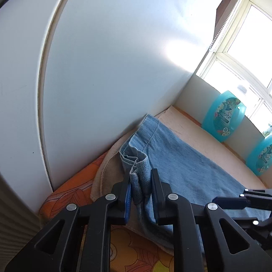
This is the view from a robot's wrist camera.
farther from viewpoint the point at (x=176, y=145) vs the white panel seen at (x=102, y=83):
the point at (x=176, y=145)
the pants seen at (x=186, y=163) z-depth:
22.6 cm
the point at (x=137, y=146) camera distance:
20.0 cm
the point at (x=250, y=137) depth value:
47.6 cm
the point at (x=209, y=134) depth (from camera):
46.5 cm
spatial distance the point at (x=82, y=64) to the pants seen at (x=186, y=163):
22.6 cm
